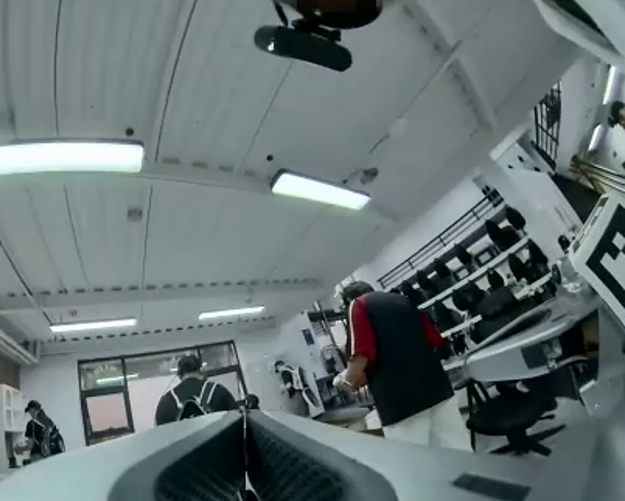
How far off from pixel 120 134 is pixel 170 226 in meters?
1.06

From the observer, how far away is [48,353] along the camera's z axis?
2189 mm

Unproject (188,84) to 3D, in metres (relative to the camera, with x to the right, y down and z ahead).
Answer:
(-0.725, -1.145, 1.302)

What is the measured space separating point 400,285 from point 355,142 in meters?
1.92

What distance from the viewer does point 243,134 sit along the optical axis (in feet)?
5.92

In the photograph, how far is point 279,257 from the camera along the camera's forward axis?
3610mm

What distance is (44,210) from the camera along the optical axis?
3.832 ft

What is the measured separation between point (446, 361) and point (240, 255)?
305.0 centimetres

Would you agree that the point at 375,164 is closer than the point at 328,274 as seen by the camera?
Yes

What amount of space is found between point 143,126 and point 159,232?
1.14m

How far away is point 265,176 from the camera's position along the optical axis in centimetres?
226.1

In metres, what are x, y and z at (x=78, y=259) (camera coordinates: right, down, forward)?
(-2.408, -0.028, 1.702)

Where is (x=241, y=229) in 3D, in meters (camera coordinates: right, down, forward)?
(-0.815, -0.265, 2.705)

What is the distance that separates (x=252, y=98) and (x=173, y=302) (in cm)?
310.7

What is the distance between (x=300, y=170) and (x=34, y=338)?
4.96 metres

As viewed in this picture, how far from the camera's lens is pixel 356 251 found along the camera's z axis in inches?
176.84

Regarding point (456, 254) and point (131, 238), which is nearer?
point (131, 238)

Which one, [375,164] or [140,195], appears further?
[375,164]

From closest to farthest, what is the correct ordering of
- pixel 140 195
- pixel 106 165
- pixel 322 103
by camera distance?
pixel 106 165 → pixel 140 195 → pixel 322 103

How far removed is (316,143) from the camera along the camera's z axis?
2.24 metres

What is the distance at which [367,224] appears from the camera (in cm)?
392.5

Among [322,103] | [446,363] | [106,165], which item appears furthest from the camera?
[446,363]

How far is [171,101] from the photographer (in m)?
1.32
